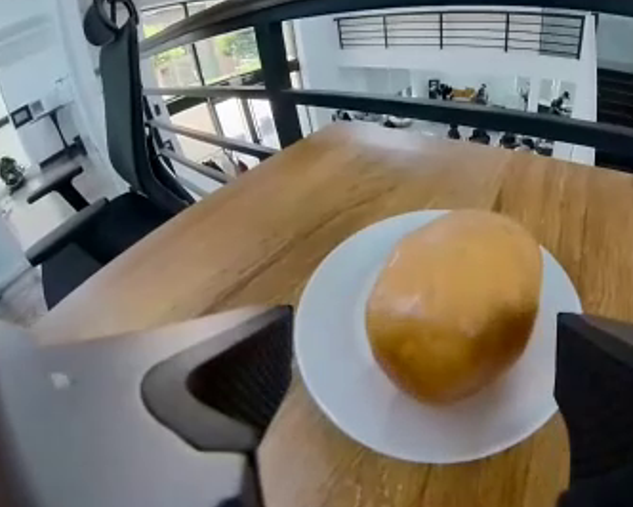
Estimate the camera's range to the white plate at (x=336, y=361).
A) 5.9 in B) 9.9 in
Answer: A
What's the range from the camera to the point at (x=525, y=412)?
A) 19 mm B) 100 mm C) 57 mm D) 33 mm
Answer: B
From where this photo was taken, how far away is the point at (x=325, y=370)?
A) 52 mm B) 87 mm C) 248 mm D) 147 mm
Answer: D
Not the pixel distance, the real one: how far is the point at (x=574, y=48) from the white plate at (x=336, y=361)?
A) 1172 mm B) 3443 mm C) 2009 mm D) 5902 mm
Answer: D
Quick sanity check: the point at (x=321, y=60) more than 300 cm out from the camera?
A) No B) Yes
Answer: B
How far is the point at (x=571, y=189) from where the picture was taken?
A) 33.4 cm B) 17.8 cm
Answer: B
